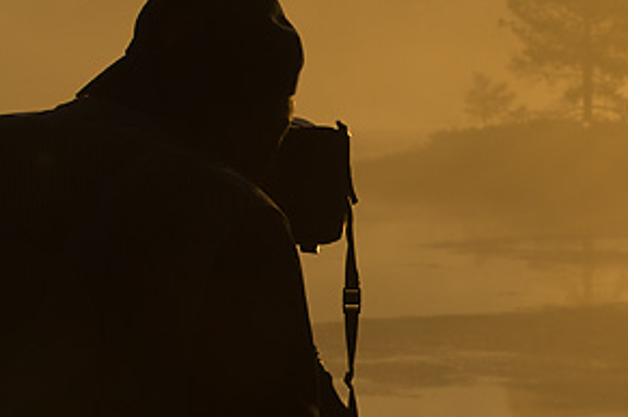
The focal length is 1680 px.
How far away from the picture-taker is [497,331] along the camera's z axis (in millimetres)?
20407

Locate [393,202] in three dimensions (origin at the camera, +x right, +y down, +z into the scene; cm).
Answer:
(244, -20, 5122)

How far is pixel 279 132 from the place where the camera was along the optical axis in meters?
2.17

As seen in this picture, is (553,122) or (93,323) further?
(553,122)

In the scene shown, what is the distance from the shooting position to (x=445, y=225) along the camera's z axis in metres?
40.9

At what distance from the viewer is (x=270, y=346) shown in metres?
1.94

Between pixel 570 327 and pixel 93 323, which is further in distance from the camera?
pixel 570 327

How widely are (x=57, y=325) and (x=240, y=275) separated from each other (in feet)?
0.71

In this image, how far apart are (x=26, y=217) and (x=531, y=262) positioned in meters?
29.3

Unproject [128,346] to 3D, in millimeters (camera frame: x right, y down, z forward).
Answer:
(-212, 158, 1934)

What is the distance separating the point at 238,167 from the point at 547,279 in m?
25.6

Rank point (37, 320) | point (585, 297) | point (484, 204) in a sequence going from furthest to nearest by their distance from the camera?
point (484, 204) → point (585, 297) → point (37, 320)

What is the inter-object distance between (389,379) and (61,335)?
1475 cm

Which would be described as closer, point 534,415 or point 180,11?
point 180,11

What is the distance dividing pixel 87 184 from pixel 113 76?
0.24 metres

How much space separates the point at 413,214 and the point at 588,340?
83.3 feet

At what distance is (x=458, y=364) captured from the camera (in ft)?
57.9

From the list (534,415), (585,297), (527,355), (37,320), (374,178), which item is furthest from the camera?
(374,178)

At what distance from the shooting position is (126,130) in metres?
2.02

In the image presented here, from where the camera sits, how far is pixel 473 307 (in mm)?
22882

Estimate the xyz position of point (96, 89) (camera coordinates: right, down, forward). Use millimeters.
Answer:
(-280, -153, 2175)

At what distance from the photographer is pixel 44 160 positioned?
198 centimetres

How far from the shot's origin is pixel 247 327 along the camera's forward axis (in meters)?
1.94
